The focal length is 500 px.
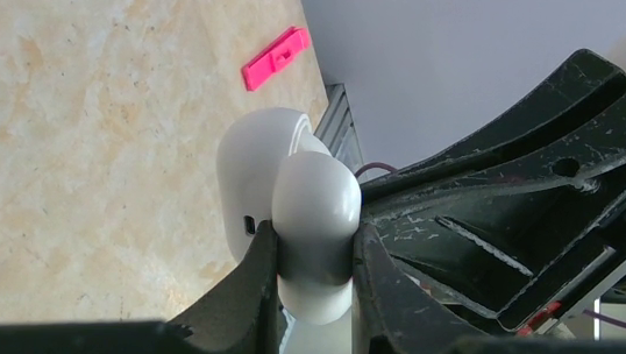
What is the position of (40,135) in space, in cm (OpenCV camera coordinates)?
(-16.5, -2.5, 30.4)

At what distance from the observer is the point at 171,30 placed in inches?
16.71

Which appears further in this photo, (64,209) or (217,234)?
(217,234)

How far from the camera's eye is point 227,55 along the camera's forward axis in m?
0.506

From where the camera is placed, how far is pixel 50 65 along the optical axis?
31.2cm

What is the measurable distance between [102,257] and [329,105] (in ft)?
1.604

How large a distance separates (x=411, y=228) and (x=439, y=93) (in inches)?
25.13

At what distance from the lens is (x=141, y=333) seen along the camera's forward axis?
3.7 cm

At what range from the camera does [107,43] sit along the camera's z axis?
1.170 ft

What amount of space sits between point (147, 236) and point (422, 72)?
51.7cm

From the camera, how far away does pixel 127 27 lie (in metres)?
0.375

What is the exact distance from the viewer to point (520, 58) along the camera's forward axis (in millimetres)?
703

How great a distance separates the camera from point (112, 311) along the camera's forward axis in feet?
1.158

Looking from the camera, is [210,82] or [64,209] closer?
[64,209]

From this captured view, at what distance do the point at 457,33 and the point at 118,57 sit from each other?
500 mm

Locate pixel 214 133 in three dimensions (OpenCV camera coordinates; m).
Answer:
(-0.094, -0.042, 0.481)

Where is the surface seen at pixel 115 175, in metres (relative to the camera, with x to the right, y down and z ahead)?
(-0.141, -0.001, 0.361)

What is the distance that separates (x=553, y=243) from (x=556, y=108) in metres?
0.050

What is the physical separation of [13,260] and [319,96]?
50.6 cm

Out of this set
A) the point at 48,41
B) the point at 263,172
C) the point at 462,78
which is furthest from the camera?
the point at 462,78

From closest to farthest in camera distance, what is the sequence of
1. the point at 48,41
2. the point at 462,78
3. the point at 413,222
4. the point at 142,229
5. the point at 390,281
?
the point at 390,281
the point at 413,222
the point at 48,41
the point at 142,229
the point at 462,78

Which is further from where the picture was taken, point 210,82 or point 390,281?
point 210,82

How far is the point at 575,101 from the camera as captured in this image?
7.18 inches
